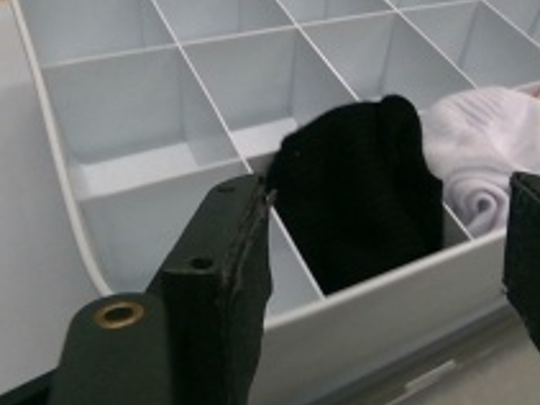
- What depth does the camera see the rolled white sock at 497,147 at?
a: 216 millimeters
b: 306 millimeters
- a
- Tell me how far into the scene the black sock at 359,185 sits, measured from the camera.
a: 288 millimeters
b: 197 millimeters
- b
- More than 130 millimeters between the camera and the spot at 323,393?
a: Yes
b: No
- a
